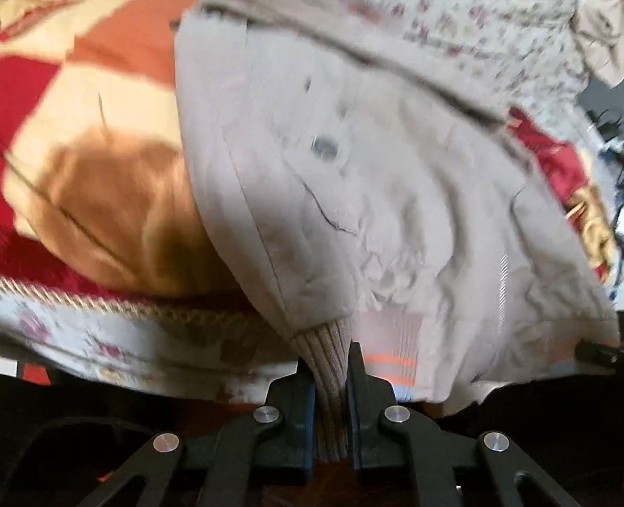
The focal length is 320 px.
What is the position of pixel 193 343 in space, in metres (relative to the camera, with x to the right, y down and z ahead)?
(-0.073, 0.054, 0.185)

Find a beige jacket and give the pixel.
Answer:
[384, 185]

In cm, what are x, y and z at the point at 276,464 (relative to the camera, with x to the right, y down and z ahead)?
(-0.9, 4.8, 6.3)

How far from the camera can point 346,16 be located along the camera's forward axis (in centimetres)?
33.2

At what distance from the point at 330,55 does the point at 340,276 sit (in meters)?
0.238

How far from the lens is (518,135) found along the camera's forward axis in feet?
1.690

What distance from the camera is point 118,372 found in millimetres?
182

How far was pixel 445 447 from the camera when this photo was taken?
0.060 m

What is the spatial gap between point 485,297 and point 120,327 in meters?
0.228

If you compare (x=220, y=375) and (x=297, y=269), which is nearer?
(x=297, y=269)

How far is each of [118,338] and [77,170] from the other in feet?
0.337

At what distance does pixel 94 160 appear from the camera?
143 mm

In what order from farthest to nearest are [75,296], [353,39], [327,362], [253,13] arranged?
[353,39], [253,13], [75,296], [327,362]

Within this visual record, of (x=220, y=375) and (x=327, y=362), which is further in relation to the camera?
(x=220, y=375)

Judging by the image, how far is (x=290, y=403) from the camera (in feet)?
0.277

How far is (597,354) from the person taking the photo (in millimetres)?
178

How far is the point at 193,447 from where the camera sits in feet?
0.219

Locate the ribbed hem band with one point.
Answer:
[329,389]

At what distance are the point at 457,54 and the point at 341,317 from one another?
66.6 centimetres
